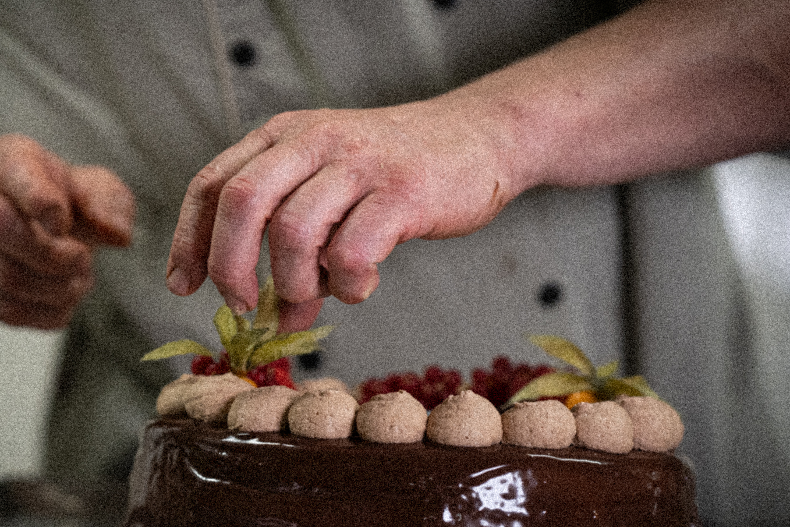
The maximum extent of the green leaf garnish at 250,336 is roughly 9.0 centimeters.
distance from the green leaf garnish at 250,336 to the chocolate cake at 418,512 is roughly 11.7 centimeters
